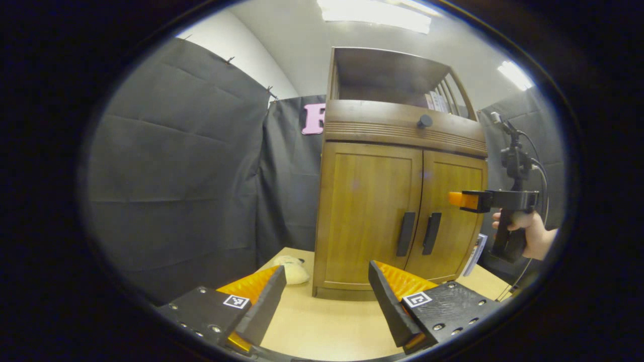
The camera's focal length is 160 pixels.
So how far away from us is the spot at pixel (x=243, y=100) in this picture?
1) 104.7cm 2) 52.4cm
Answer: 1
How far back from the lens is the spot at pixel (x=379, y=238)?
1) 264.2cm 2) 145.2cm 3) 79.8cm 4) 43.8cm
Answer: 4
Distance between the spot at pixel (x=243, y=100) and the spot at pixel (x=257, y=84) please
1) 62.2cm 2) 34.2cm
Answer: 2
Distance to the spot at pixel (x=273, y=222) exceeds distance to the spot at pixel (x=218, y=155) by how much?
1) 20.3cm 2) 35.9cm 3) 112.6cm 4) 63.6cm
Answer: 2
